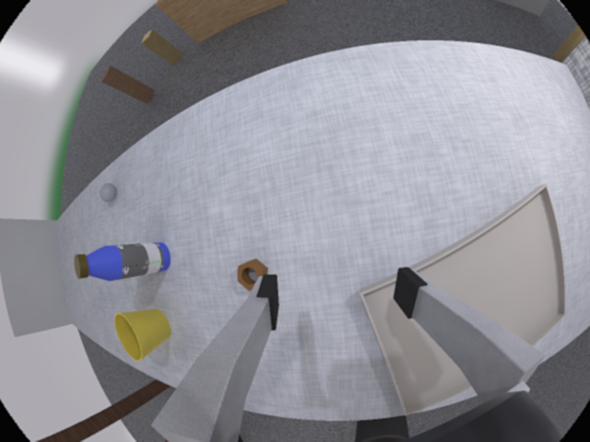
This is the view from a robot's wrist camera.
- What's the depth of the tray at (481, 284) in this frame? Roughly is fine.
- Approx. 17 centimetres
- What's the depth of point (127, 123) in this frame? Roughly is fine.
- Approx. 143 centimetres
- What's the depth of the ball at (108, 192) in this frame? Roughly is fine.
- Approx. 33 centimetres
- What's the depth of the bottle at (123, 261) in this frame? Roughly is fine.
- Approx. 21 centimetres
- What's the depth of the nut at (244, 273) in this frame? Roughly is fine.
- Approx. 25 centimetres
- What's the depth of the cup at (145, 329) in this frame? Roughly is fine.
- Approx. 25 centimetres
